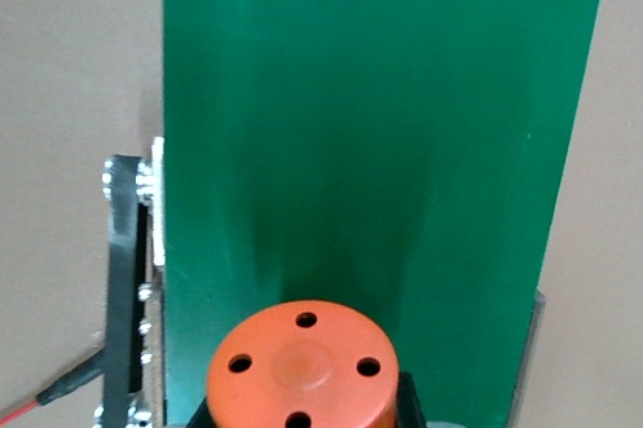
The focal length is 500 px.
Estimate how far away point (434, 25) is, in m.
0.168
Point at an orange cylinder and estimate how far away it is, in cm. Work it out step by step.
Pixel: (304, 375)
Opposite edges: (208, 407), (395, 407)
Apparent size = 395 − 208 = 187 px
Actual size ≈ 4.2 cm
Depth = focal length × actual size / apparent size = 500 × 4.2 / 187 = 11.2 cm
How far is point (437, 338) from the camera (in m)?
0.207
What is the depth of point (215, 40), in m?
0.161
